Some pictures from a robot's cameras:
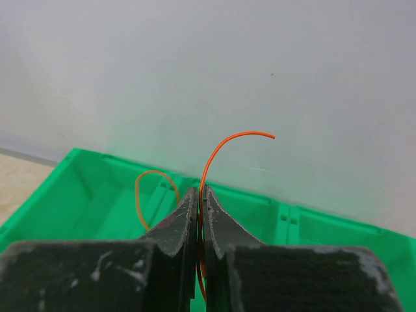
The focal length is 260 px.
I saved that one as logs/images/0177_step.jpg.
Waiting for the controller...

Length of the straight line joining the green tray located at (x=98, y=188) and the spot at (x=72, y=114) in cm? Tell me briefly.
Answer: I'd say 9.4 centimeters.
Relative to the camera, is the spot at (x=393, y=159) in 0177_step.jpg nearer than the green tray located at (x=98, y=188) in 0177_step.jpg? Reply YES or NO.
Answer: YES
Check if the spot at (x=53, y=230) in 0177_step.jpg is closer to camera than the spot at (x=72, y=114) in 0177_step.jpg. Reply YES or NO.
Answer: YES
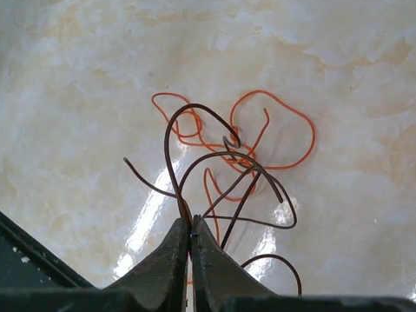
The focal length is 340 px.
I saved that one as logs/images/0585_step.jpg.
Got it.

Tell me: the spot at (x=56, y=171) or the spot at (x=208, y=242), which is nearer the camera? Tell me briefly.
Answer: The spot at (x=208, y=242), it seems.
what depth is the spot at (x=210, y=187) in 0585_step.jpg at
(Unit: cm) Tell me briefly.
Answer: 27.8 centimeters or so.
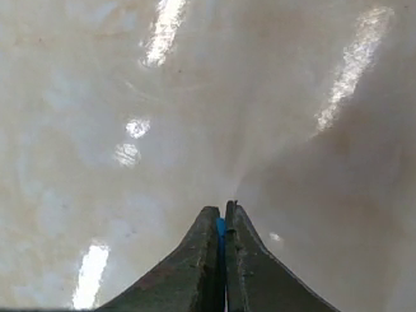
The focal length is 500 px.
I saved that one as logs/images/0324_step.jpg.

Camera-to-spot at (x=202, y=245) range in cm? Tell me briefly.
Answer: The depth is 10.9 centimeters.
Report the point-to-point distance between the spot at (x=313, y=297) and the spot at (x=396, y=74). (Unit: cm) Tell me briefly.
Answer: Looks like 7.7 centimeters.
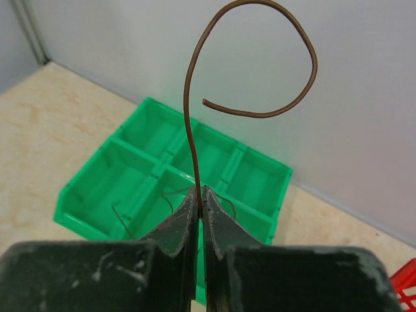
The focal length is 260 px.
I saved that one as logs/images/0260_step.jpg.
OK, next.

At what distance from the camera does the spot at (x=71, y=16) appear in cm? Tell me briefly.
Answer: It's 55.6 centimeters away.
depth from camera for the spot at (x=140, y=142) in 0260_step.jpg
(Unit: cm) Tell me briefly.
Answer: Approximately 59.5 centimeters.
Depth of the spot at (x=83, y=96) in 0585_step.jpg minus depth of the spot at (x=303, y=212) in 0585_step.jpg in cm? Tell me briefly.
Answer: 9.4 centimeters farther.
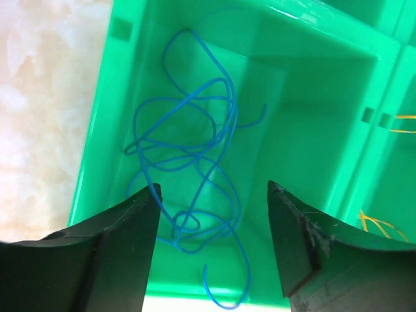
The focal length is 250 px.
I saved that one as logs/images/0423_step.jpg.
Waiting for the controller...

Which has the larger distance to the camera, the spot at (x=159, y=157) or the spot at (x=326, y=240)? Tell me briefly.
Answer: The spot at (x=159, y=157) is further away.
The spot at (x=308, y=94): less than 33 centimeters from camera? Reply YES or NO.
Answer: YES
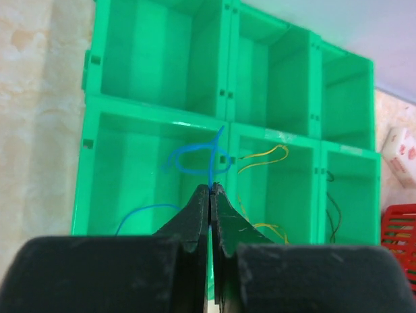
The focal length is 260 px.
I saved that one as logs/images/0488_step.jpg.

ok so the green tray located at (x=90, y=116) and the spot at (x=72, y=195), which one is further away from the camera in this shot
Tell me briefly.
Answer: I'd go with the spot at (x=72, y=195).
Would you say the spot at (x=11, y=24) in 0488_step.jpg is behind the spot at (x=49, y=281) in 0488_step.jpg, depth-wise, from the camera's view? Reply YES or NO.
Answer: YES
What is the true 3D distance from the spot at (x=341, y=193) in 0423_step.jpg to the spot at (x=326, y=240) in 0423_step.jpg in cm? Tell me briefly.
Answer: Approximately 6.4 centimeters.
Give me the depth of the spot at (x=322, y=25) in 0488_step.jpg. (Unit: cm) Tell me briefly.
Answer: Roughly 36.2 centimeters.
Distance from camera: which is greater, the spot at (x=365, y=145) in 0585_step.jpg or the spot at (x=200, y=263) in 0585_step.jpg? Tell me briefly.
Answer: The spot at (x=365, y=145) in 0585_step.jpg.
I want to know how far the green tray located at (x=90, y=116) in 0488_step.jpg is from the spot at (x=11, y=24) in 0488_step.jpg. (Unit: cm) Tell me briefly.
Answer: Just about 14.5 centimeters.
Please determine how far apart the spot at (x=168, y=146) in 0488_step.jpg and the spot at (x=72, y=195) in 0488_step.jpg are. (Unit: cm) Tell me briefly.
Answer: Around 10.7 centimeters, point to point.
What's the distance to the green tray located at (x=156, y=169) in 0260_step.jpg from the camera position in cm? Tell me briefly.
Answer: Estimated at 47.9 centimeters.
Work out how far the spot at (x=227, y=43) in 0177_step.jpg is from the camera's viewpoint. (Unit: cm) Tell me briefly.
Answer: The depth is 20.1 centimeters.
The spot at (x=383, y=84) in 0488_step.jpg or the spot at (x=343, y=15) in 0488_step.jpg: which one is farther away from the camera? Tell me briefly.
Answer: That would be the spot at (x=383, y=84) in 0488_step.jpg.
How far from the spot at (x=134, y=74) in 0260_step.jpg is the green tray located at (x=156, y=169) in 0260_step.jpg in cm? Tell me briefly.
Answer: Around 26.1 centimeters, point to point.
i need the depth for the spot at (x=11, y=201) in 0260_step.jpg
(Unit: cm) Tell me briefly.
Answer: I'd say 47.7 centimeters.
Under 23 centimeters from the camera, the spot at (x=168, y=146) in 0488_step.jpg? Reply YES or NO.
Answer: NO
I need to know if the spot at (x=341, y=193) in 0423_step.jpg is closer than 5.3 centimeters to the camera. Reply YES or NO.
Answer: NO
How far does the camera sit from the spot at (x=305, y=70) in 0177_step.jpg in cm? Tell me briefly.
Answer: Looks like 20.1 centimeters.
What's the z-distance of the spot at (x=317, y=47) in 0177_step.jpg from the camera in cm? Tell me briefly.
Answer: About 18.8 centimeters.
